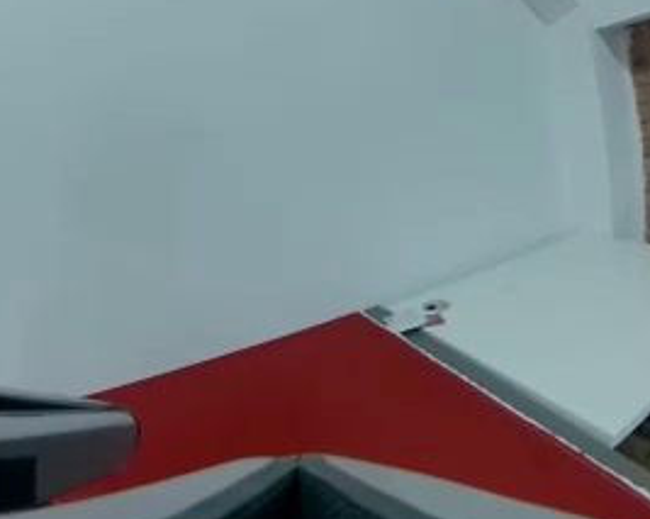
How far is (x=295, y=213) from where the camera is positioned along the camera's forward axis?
896 millimetres

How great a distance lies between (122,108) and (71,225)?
0.962 ft

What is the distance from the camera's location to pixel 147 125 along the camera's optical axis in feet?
2.479

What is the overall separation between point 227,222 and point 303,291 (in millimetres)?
256

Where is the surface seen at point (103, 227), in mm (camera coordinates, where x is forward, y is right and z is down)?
(752, -504, -76)

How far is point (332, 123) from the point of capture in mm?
896

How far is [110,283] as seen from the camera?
773 millimetres

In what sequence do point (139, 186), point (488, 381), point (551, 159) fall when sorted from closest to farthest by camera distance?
point (488, 381), point (139, 186), point (551, 159)

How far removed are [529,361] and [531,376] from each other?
4.4 cm

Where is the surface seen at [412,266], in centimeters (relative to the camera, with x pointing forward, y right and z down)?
(102.4, 24.6, 2.0)

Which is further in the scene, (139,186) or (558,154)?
(558,154)

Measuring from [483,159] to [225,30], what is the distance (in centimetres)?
79.7

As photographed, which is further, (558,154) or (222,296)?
(558,154)

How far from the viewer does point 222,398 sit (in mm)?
688

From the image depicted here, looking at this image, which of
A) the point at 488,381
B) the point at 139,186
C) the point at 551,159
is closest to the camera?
the point at 488,381

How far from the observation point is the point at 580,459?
382 millimetres

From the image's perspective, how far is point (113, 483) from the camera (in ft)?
1.543

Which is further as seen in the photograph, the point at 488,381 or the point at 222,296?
the point at 222,296

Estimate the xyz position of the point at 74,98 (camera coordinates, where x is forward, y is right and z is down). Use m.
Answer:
(0.692, -0.561, -0.374)

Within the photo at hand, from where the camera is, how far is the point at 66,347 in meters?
0.754

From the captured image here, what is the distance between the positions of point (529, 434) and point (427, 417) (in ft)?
0.495

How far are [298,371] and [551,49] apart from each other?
52.42 inches

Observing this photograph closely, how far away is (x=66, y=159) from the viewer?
0.706m
